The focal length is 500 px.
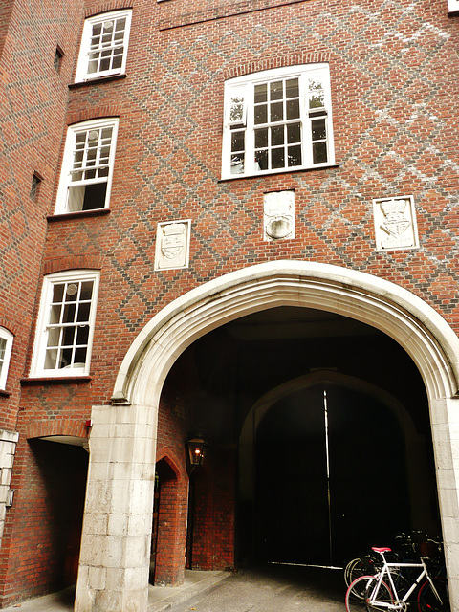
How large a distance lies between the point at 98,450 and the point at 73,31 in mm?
8958

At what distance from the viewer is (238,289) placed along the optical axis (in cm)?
791

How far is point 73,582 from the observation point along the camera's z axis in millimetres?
8602

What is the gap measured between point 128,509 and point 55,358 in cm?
305

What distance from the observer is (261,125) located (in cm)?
907

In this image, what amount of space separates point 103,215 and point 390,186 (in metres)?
5.01

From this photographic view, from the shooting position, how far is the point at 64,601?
758 cm

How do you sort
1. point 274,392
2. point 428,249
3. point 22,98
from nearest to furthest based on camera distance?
1. point 428,249
2. point 22,98
3. point 274,392

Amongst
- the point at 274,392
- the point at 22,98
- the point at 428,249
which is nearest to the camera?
the point at 428,249

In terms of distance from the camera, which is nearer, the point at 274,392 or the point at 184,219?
the point at 184,219

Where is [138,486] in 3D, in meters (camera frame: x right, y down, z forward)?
(-1.33, 2.62, 7.24)

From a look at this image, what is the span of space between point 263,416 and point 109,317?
18.0 ft

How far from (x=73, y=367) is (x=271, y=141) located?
5.35 meters

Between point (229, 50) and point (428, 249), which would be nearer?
point (428, 249)

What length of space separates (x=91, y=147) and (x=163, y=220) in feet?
8.57

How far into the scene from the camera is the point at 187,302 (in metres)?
7.97

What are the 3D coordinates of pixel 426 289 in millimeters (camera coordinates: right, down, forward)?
(2861, -242, 7211)

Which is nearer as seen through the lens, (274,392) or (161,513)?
(161,513)

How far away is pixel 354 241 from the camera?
773 centimetres

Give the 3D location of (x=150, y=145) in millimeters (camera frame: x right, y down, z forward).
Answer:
(-1495, -3035, 9430)

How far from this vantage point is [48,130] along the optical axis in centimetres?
966

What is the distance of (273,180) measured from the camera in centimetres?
843

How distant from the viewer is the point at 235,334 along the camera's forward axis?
12328mm
